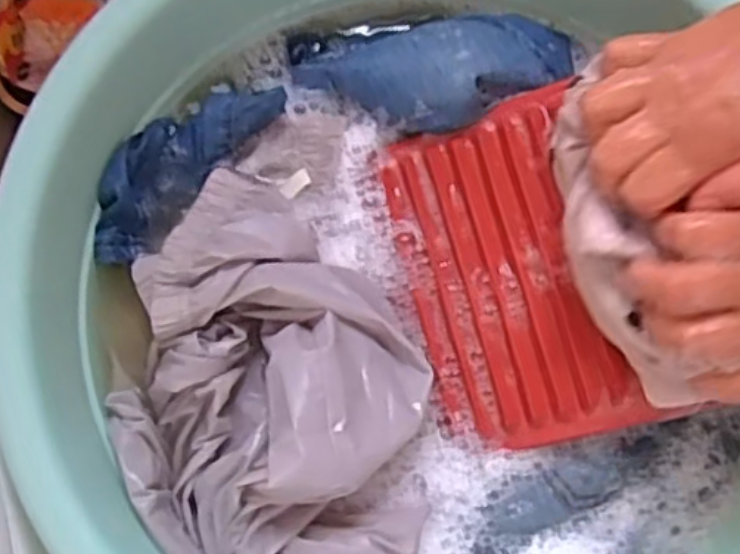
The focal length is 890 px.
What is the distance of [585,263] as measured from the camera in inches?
18.26

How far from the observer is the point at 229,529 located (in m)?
0.466

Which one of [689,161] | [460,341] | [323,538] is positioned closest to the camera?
[689,161]

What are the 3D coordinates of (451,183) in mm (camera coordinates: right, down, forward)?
(49, -56, 533)

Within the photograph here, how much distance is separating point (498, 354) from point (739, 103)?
0.616ft

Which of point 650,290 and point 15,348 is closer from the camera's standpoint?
point 650,290

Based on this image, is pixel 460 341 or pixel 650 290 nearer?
pixel 650 290

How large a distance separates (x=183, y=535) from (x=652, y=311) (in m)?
0.277

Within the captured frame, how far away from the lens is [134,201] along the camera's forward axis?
21.07 inches

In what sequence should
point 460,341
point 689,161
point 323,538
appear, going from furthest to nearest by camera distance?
1. point 460,341
2. point 323,538
3. point 689,161

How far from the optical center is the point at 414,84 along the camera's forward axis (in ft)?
1.725

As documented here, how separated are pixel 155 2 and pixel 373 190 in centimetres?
17.0

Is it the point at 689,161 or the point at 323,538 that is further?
the point at 323,538

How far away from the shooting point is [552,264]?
509mm

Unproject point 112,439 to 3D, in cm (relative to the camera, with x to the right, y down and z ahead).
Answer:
(-14.8, 9.4, 50.4)

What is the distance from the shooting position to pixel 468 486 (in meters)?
0.508

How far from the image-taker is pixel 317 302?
48.5 cm

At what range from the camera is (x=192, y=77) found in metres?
0.557

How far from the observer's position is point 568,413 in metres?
0.505

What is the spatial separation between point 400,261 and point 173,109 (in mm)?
178

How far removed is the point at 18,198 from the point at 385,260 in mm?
217

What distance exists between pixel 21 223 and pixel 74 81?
0.086 meters

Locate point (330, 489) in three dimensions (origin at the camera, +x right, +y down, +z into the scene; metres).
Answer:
(-0.020, 0.106, 0.445)
